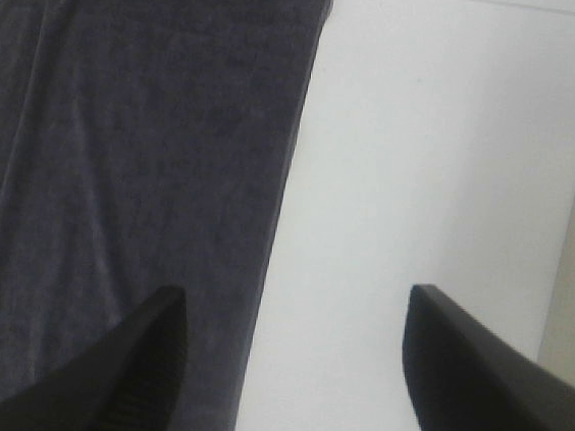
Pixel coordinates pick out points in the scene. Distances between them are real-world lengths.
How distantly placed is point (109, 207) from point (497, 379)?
0.429 meters

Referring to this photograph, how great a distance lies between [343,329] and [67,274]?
0.810 feet

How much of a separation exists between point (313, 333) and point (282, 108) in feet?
0.645

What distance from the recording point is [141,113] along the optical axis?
1.490 feet

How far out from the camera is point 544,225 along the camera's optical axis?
0.429 m

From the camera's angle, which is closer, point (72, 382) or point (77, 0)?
point (72, 382)

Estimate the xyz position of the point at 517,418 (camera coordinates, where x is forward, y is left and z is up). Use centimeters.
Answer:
(6.9, -3.0, -2.7)

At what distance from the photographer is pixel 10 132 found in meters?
0.475

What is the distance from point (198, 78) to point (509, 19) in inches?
11.03

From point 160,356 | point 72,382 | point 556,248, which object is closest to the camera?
point 72,382

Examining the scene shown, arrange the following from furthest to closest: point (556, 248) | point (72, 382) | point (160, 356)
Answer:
point (556, 248) > point (160, 356) > point (72, 382)

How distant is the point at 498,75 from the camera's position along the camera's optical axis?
441 mm

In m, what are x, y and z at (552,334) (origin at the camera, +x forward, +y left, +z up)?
(0.402, -0.206, -0.092)

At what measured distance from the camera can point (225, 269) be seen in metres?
0.449

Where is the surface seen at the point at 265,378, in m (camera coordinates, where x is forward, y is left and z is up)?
(0.439, 0.018, -0.137)

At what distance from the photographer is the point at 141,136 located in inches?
17.95

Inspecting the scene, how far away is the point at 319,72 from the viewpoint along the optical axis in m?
0.455

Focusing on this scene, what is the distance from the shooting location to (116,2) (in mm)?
465

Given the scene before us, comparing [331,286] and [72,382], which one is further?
[331,286]

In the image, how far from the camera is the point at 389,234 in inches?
17.29

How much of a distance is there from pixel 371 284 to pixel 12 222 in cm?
32.5

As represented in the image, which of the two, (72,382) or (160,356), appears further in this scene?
(160,356)

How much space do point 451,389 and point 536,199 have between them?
15.16 inches
